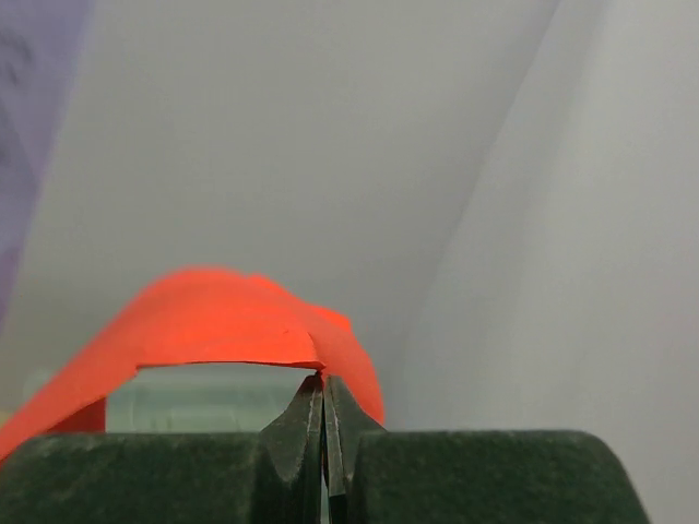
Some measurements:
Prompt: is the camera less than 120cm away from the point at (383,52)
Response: yes

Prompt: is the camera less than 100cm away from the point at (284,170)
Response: yes

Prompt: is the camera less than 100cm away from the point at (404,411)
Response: yes

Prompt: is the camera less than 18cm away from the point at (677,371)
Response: no

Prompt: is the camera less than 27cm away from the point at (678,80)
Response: no

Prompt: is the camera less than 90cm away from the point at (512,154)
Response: yes

